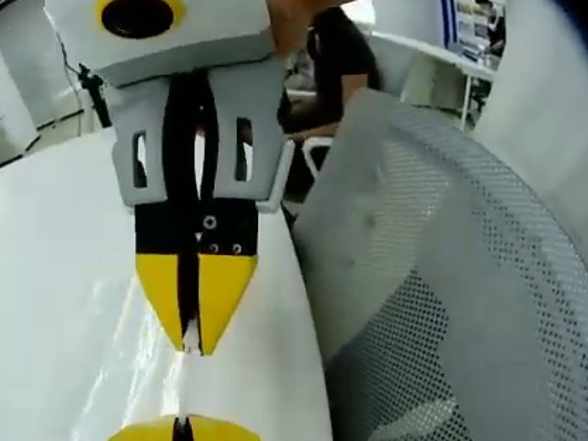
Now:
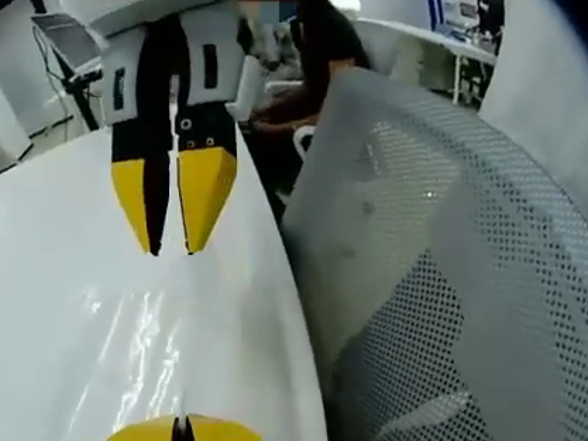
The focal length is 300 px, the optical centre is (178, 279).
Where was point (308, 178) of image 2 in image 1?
[316, 190]
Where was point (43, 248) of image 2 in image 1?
[52, 241]
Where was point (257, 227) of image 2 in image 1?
[265, 234]
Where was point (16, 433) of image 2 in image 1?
[19, 419]
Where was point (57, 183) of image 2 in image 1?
[68, 178]
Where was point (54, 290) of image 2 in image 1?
[63, 283]
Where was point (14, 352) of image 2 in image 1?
[21, 341]
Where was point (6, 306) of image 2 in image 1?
[13, 295]
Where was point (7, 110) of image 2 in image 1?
[17, 102]
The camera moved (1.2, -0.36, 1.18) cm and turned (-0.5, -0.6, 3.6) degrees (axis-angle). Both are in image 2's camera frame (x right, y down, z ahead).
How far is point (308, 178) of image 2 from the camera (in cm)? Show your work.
Match in image 1: (316, 190)
Lens distortion: too large to triangulate
Estimated depth ≈ 24.0 cm
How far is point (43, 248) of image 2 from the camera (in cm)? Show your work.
Match in image 1: (52, 241)
Lens distortion: too large to triangulate
Estimated depth ≈ 39.6 cm
